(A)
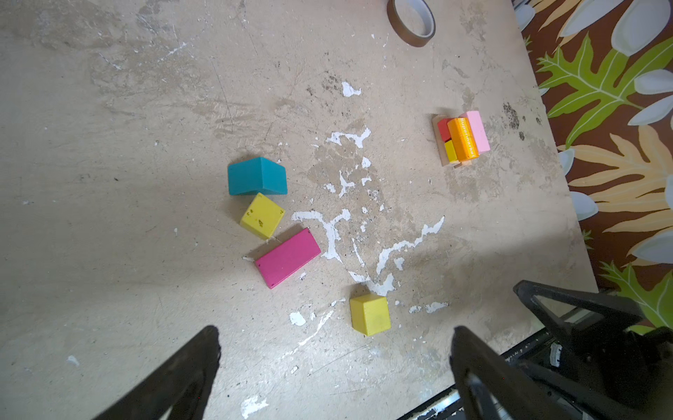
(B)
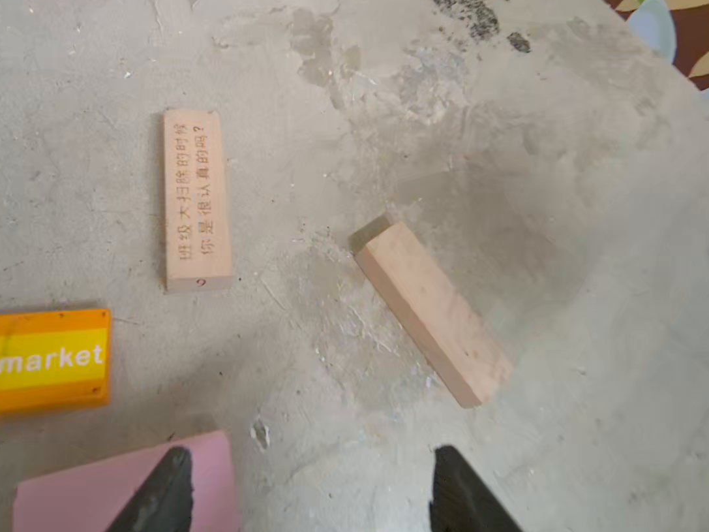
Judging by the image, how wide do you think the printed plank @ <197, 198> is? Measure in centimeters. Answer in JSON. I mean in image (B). {"result_cm": 2.5}
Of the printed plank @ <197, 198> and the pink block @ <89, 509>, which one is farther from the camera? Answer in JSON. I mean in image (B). {"result": "printed plank"}
